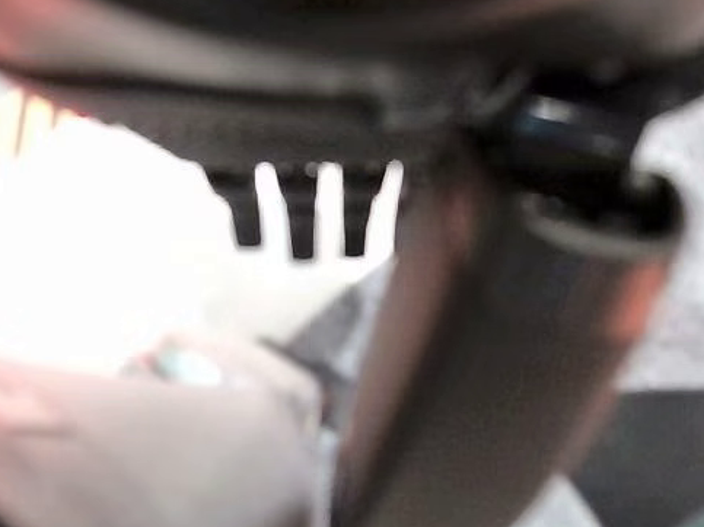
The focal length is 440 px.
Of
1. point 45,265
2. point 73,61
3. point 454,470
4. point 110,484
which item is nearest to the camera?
point 73,61

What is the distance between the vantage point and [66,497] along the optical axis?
0.086 meters

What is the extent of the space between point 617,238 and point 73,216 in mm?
630

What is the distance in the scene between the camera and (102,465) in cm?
9.6

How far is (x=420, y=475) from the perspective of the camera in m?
0.075

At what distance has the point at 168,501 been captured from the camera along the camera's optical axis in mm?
103

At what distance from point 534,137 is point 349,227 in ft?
0.520

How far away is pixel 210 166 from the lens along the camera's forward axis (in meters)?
0.073

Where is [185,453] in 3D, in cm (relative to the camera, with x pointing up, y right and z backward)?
(-5.4, -4.7, -11.9)

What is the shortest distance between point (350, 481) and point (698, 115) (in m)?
0.728

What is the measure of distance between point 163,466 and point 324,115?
0.332 ft

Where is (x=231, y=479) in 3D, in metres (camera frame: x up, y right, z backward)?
(-0.065, -0.036, -0.125)

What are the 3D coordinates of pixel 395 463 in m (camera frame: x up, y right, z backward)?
(-0.036, 0.008, -0.077)

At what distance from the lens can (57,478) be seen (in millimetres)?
87

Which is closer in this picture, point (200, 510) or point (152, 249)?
point (200, 510)

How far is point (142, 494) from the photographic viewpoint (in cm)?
9.9

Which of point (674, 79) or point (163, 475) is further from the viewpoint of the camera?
point (163, 475)

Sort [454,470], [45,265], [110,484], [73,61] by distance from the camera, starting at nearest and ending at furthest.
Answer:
[73,61] < [454,470] < [110,484] < [45,265]

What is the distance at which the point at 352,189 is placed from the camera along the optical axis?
0.570 ft

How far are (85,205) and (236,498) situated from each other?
54.3 cm

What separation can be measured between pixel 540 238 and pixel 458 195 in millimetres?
11

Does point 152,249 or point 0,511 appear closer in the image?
point 0,511

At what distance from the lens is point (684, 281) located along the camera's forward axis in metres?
0.564
